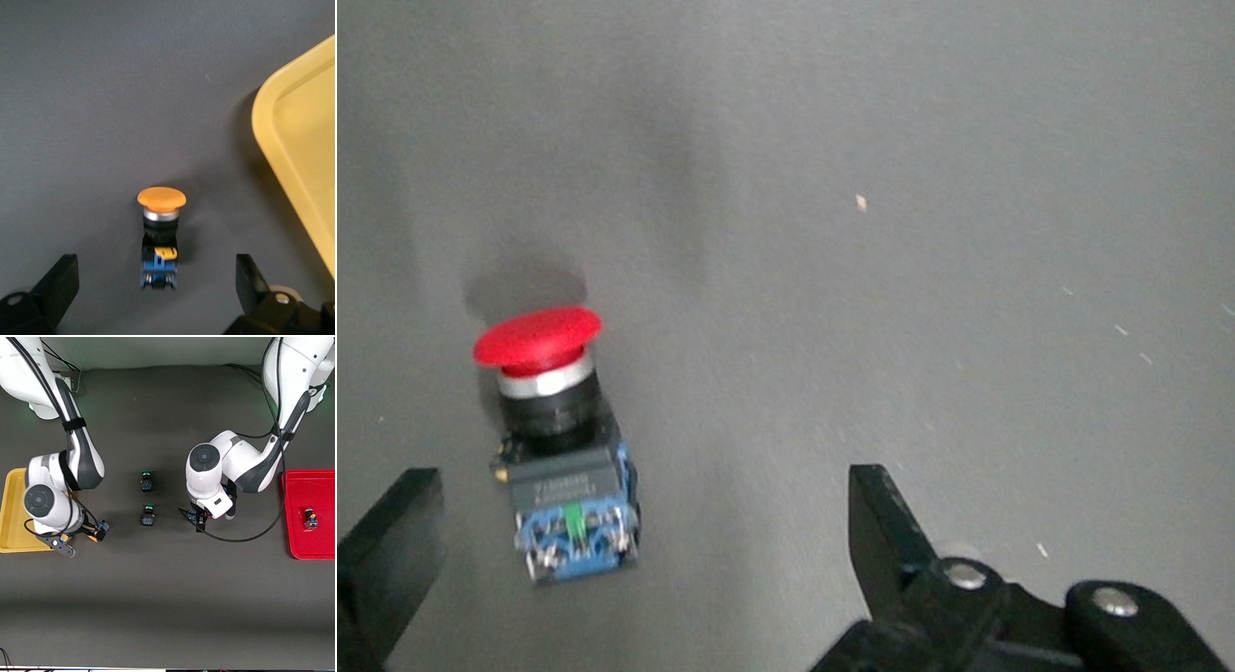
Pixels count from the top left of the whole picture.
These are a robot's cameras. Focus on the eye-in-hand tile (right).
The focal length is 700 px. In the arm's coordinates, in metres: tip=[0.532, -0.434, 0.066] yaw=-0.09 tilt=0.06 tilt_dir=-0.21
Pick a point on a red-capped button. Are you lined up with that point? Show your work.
Red-capped button: pixel (555, 431)
Going straight down, the gripper lands at: (650, 412)
Gap right in the picture ≈ -0.028 m
Gap up in the picture ≈ 0.005 m (measured parallel to the ground, though from here the point appears below the landing spot)
Picture right, in the arm's axes = (cos(yaw), sin(yaw)) = (cos(-0.09), sin(-0.09)) = (0.996, -0.090)
Picture up, in the arm's axes = (-sin(yaw), cos(yaw)) = (0.090, 0.996)
Move = gap right · picture right + gap up · picture up = -0.028 · (0.996, -0.090) + 0.005 · (0.090, 0.996) = (-0.027, 0.007) m
New position = tip + move = (0.532, -0.434) + (-0.027, 0.007) = (0.505, -0.427) m
Distance to move = √((-0.027)² + 0.007²) = 0.028 m
Lined up (within 0.02 m)? 0.028 ≥ 0.02, so no
